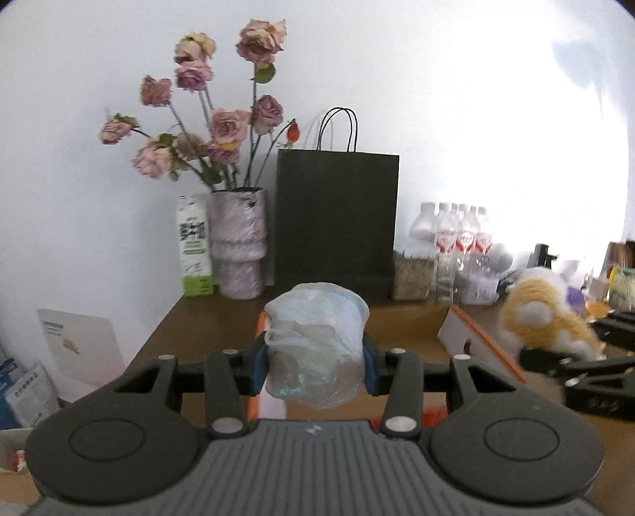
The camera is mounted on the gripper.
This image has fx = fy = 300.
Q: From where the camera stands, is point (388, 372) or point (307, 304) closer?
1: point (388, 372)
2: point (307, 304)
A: 1: point (388, 372)
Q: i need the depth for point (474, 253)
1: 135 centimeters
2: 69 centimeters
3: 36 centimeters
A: 2: 69 centimeters
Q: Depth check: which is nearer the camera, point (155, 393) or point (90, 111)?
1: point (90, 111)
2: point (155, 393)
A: 2: point (155, 393)
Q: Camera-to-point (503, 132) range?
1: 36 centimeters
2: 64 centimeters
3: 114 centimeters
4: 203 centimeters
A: 2: 64 centimeters
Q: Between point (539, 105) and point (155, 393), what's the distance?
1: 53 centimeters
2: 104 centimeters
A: 2: 104 centimeters
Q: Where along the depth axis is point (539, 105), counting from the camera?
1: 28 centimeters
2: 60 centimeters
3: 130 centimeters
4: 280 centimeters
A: 2: 60 centimeters
